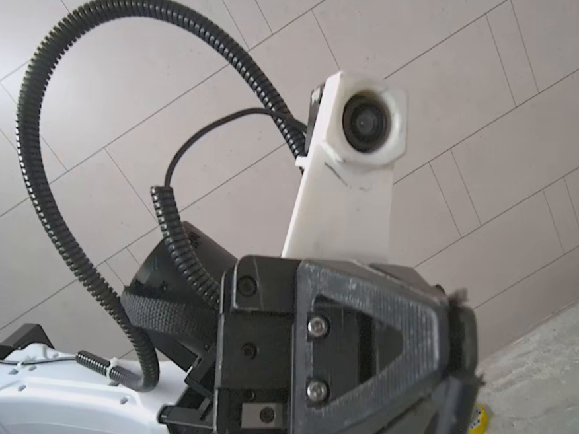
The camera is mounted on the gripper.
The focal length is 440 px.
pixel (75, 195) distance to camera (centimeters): 68.4
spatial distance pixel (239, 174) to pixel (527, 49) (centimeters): 45.5
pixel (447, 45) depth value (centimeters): 64.9
